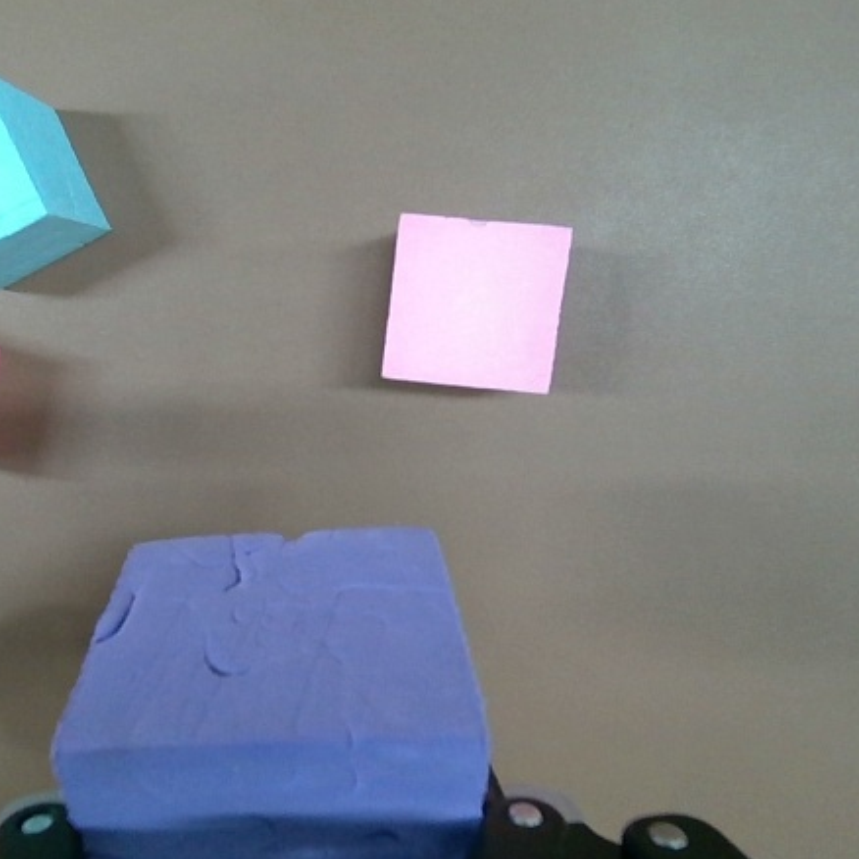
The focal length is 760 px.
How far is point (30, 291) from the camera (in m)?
0.352
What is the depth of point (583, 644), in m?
0.356
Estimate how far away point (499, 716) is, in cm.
36.7
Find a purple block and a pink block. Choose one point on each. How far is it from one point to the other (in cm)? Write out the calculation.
Purple block: pixel (273, 738), depth ≈ 10.3 cm
Pink block: pixel (477, 283), depth ≈ 27.5 cm
Gap across the image ≈ 11.7 cm
Depth gap = 27.5 − 10.3 = 17.2 cm
Total distance = √(gap across the image² + depth gap²) = √(11.7² + 17.2²) = 20.8 cm
